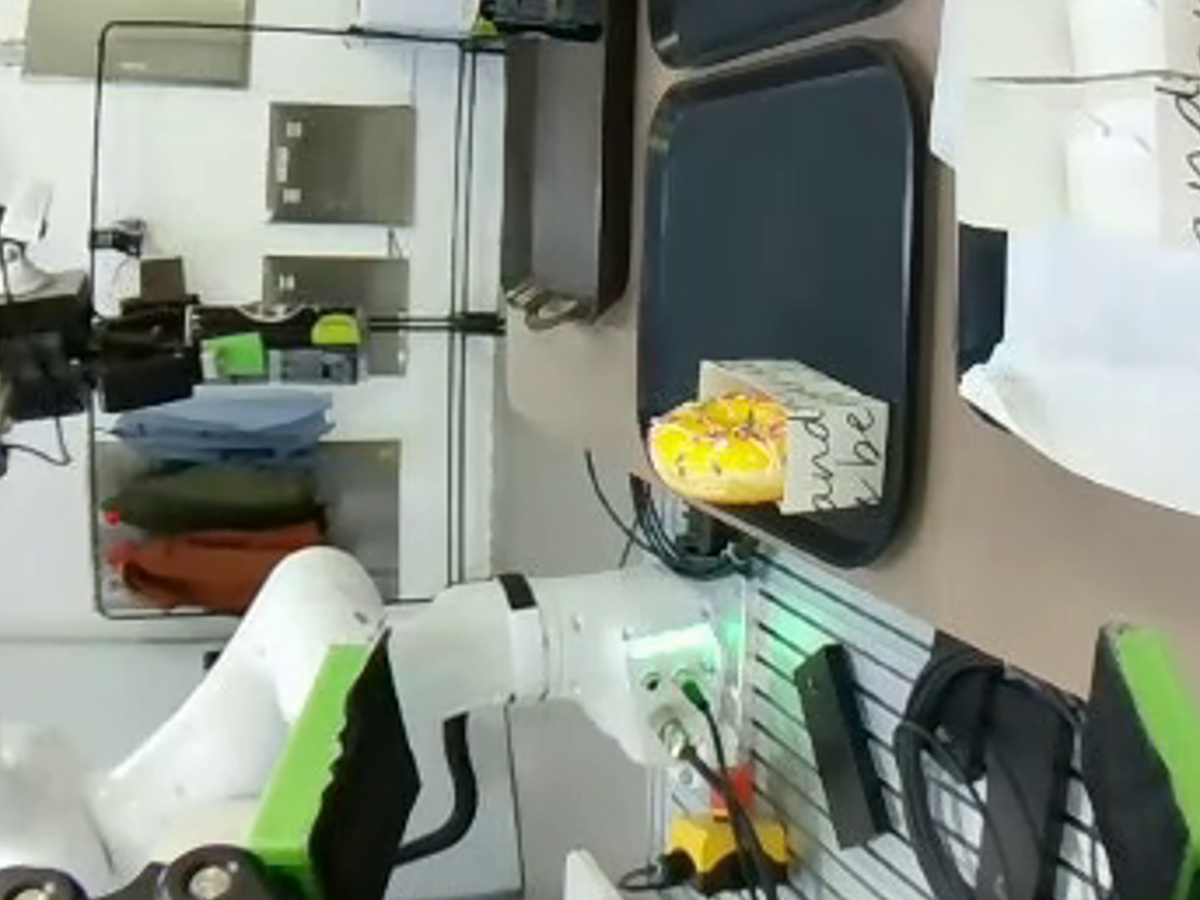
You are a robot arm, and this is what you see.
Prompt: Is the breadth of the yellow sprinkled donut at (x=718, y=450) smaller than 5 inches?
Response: yes

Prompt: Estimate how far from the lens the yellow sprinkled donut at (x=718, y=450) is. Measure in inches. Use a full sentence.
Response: Measured from the camera, the yellow sprinkled donut at (x=718, y=450) is 24.9 inches away.

